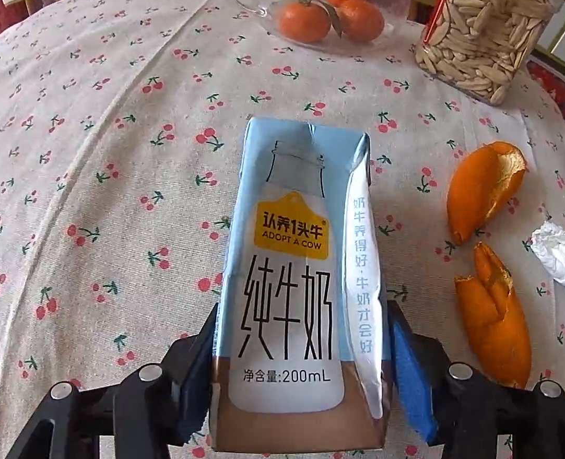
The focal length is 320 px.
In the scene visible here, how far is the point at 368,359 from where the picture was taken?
9.1 cm

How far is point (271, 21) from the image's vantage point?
8.36 inches

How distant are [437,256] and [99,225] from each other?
0.579 feet

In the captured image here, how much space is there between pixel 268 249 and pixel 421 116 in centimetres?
16.1

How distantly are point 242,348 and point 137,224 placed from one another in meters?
0.10

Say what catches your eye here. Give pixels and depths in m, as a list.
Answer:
- light-blue milk carton [292, 282]: 0.100 m
- seed jar [485, 26]: 0.164 m
- cherry-print tablecloth [51, 199]: 0.151 m

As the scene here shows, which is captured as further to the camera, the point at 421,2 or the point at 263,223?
the point at 421,2

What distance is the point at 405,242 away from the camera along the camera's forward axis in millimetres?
156

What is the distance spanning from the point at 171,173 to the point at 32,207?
0.303 feet

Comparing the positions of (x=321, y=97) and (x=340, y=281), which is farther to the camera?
(x=321, y=97)

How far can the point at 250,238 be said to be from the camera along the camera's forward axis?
101 millimetres

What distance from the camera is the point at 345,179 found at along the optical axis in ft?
0.39

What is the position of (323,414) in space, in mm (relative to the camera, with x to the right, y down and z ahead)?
(11, 54, 82)

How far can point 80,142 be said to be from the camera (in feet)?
0.55

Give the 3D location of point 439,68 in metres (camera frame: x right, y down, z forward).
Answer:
(0.123, -0.130, 0.211)

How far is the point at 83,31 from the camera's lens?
0.23 m

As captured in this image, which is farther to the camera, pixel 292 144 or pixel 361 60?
pixel 361 60

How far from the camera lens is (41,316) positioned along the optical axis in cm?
12.4
